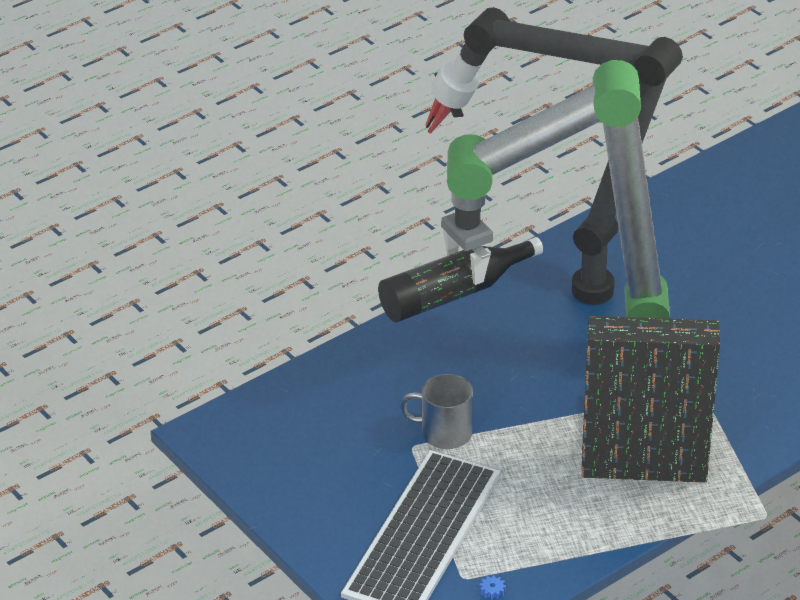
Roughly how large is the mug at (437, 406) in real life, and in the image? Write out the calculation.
Real span ≈ 12.1 cm
Endpoints: (437, 375), (437, 446)
Apparent span = 446 - 375 = 71 px
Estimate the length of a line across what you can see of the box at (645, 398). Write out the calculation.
Real span ≈ 20.9 cm
Endpoints: (585, 395), (714, 402)
Apparent span = √((714 - 585)² + (402 - 395)²) = 129 px
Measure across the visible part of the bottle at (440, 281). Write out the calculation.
Real span ≈ 30.8 cm
Endpoints: (381, 304), (541, 244)
Apparent span = √((541 - 381)² + (304 - 244)²) = 171 px
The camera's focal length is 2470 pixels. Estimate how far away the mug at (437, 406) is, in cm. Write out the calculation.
Depth = focal length × real span / apparent span = 2470 × 12.1 / 71 = 420.9 cm
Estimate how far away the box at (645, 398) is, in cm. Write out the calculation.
Depth = focal length × real span / apparent span = 2470 × 20.9 / 129 = 400.2 cm
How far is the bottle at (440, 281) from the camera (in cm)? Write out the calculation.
Depth = focal length × real span / apparent span = 2470 × 30.8 / 171 = 444.9 cm
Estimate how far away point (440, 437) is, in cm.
418.3
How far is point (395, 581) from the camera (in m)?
3.942
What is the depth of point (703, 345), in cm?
393.3
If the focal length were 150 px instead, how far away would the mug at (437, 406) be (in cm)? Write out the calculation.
Depth = focal length × real span / apparent span = 150 × 12.1 / 71 = 25.6 cm
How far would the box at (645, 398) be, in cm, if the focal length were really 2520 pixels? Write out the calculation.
Depth = focal length × real span / apparent span = 2520 × 20.9 / 129 = 408.3 cm
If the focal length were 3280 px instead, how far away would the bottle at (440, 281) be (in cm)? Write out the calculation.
Depth = focal length × real span / apparent span = 3280 × 30.8 / 171 = 590.8 cm
